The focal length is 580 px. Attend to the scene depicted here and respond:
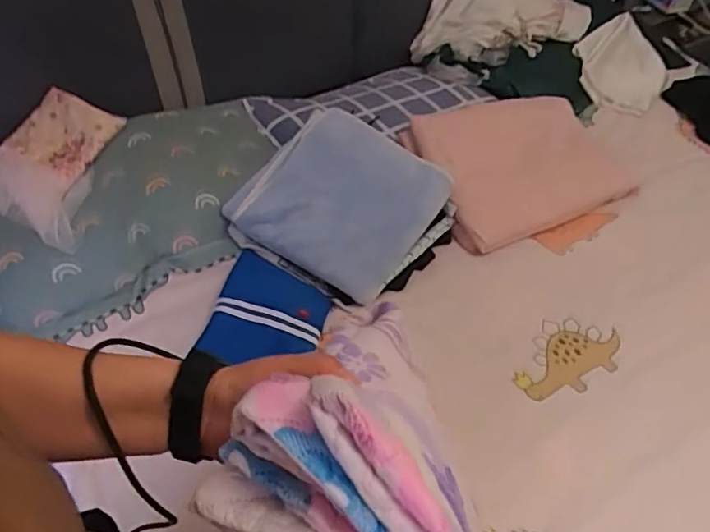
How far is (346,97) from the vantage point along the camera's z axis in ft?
4.560

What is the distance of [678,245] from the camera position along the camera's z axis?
3.966ft

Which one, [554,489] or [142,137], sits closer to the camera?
[554,489]

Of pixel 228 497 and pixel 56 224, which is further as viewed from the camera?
pixel 56 224

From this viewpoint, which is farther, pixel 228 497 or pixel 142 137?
pixel 142 137

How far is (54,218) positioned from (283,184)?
426mm

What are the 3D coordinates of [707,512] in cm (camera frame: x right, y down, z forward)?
(52.1, 36.4, 85.3)

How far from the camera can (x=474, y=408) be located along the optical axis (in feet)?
3.231

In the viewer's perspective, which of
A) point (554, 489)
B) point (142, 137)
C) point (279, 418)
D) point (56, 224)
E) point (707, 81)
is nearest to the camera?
point (279, 418)

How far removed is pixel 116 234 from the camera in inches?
43.17

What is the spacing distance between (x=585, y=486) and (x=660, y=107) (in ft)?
3.515

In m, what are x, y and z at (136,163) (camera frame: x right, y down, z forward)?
(-0.431, -0.202, 1.141)

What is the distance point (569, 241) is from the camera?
1.221 metres

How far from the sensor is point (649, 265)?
3.814ft

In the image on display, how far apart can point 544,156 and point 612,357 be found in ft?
1.648

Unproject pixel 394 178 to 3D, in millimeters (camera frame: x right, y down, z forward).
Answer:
(80, -176, 1166)

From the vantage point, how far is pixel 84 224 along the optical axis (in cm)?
108.6

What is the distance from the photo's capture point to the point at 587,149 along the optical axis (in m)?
1.345

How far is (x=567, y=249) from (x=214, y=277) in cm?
72.2

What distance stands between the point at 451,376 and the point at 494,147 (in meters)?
0.556

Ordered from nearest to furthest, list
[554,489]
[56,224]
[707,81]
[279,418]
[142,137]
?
[279,418], [554,489], [56,224], [142,137], [707,81]

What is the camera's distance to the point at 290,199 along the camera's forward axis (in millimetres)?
1129

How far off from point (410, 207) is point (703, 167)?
29.09 inches
